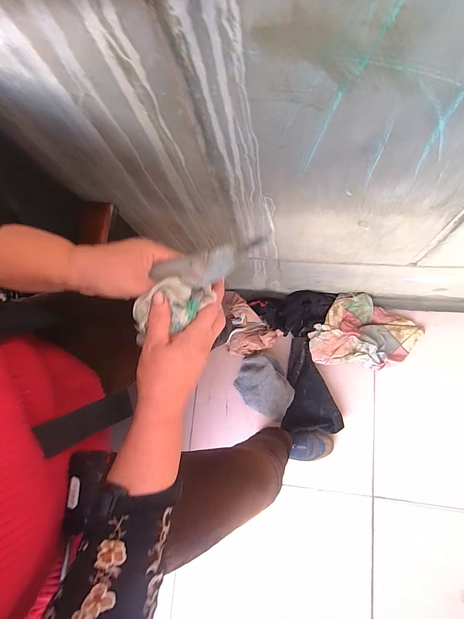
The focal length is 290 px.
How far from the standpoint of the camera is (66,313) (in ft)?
1.54

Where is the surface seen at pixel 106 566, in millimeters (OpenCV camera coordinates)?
(-99, 204, 223)

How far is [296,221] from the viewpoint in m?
0.60

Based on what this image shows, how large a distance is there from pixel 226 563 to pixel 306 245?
4.046 ft

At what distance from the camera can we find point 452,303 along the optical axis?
95.8cm

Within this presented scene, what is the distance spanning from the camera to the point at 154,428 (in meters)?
0.27

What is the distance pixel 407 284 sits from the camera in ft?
2.76

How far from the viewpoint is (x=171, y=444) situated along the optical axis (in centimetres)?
26.4

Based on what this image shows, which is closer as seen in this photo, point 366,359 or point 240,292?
point 366,359

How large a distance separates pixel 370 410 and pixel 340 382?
14.1 cm

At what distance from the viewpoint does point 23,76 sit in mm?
372

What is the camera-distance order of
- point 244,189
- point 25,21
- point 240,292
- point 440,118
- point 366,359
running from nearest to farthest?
point 25,21
point 440,118
point 244,189
point 366,359
point 240,292

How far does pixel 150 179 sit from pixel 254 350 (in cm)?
66.8

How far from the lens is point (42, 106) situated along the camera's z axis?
1.346ft

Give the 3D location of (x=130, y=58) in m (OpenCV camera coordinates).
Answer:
(-0.107, -0.264, 0.332)

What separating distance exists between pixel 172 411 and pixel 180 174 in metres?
0.40

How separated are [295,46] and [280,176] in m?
0.19

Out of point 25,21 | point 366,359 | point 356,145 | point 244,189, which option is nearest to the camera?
point 25,21

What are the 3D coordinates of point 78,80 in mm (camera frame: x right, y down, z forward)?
(-177, -265, 366)

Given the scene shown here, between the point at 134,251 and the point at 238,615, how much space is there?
133.7 cm

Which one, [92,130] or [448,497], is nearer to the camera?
[92,130]

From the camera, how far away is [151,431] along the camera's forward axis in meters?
0.27

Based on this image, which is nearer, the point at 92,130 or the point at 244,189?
the point at 92,130
